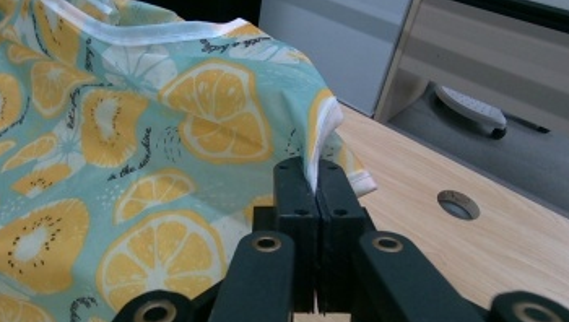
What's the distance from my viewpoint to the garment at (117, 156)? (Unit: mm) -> Approximately 194 mm.
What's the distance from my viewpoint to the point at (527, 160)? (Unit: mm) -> Approximately 1588 mm.
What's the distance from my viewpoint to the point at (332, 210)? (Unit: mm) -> Approximately 81 mm.
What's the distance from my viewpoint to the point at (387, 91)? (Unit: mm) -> Approximately 1512 mm.
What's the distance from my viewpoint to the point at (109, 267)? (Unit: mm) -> Approximately 161 mm.
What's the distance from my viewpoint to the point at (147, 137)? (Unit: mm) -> Approximately 188 mm.
